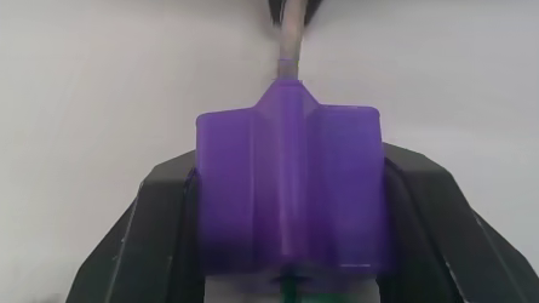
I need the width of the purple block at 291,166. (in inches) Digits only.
1.1
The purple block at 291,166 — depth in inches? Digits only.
2.9
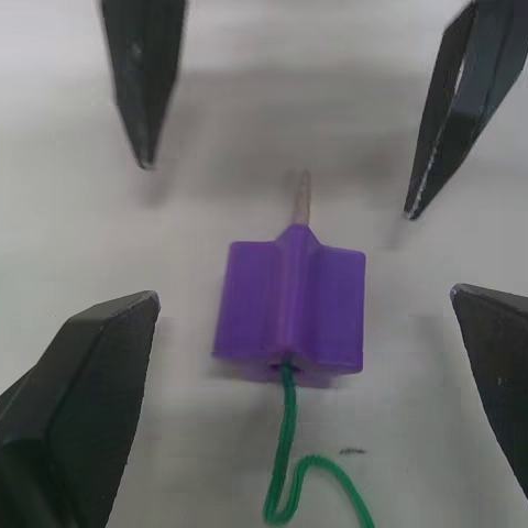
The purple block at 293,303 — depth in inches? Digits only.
3.5
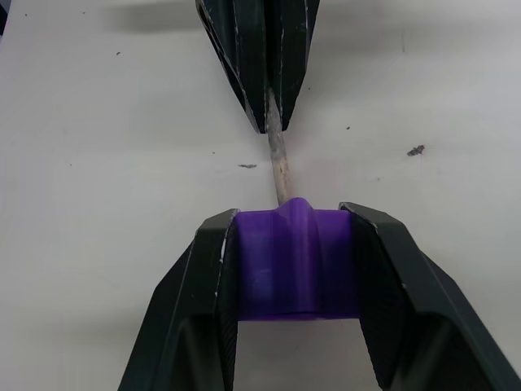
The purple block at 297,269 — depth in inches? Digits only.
3.0
